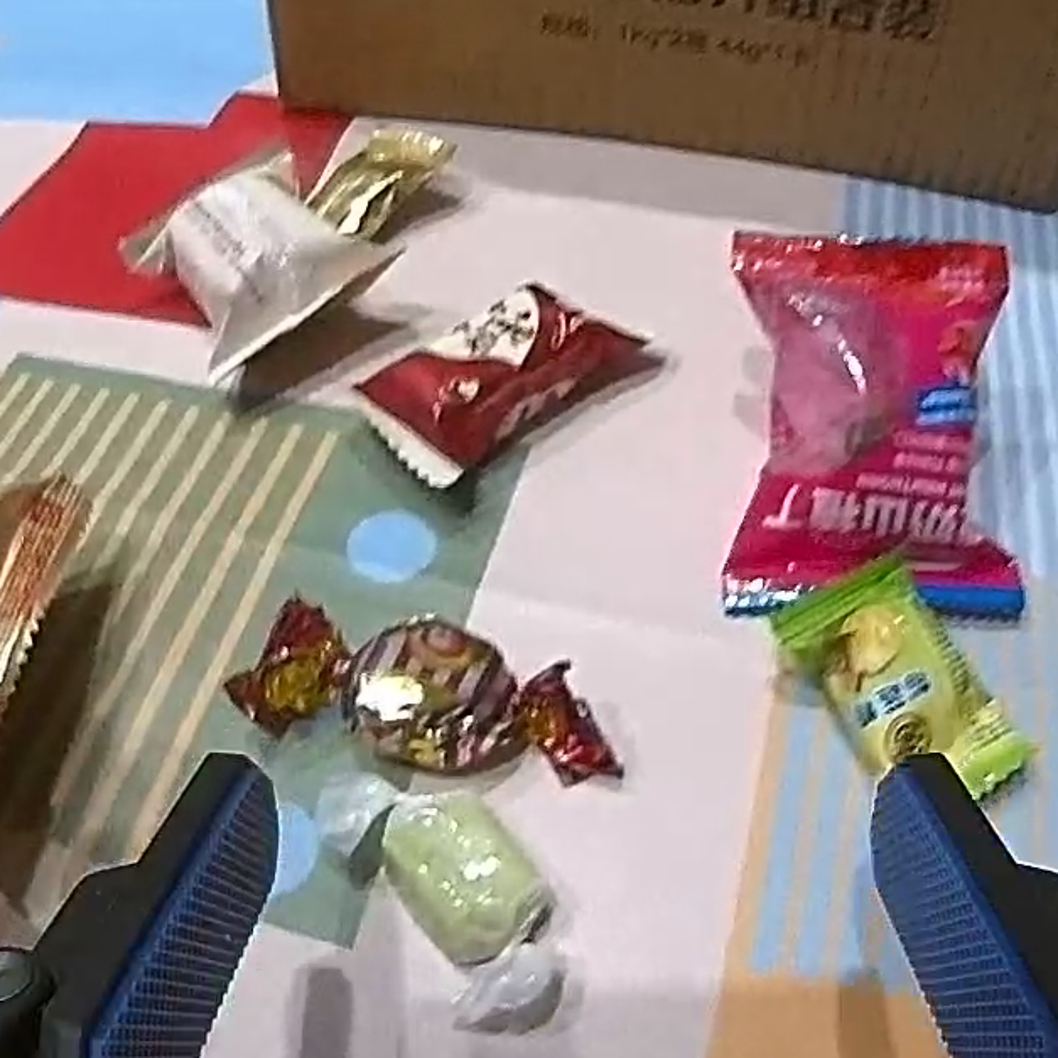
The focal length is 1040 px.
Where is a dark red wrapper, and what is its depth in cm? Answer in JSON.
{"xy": [496, 377], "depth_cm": 20.3}
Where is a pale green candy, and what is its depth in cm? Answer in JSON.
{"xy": [469, 886], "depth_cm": 14.5}
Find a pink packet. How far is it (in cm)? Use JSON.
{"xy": [873, 331], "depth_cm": 18.8}
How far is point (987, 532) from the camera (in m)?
0.20
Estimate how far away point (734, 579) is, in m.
0.19
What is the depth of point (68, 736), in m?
0.17
